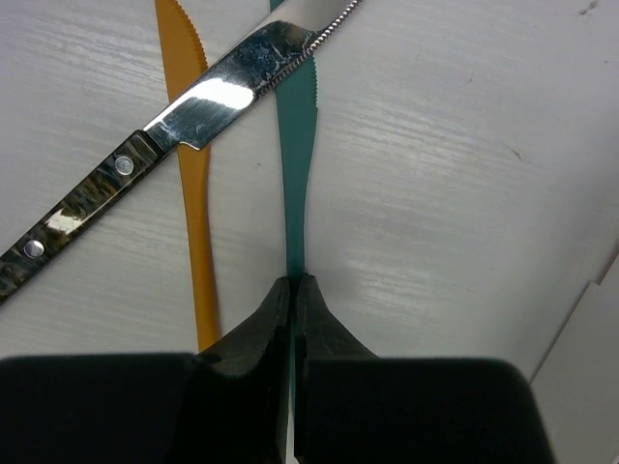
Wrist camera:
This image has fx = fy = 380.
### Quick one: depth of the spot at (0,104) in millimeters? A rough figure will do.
124 mm

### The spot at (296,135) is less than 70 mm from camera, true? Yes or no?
No

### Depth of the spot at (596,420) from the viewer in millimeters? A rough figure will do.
136 mm

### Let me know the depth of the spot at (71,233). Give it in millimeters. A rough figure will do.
134 mm

